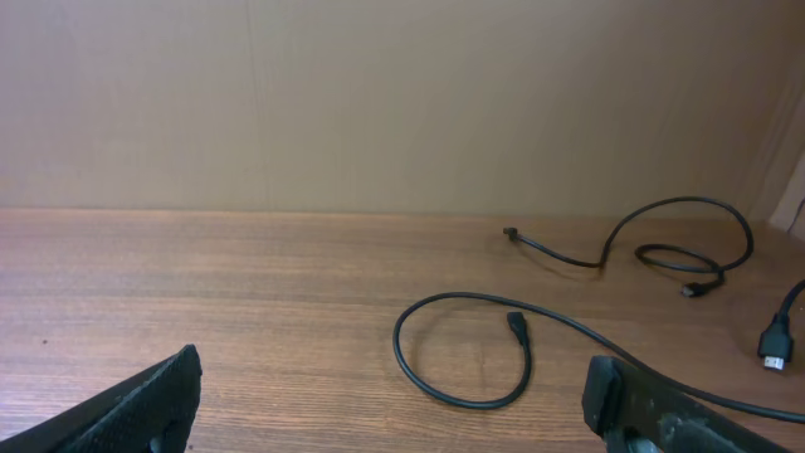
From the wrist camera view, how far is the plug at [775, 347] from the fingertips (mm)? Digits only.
427
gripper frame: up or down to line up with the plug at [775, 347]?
down
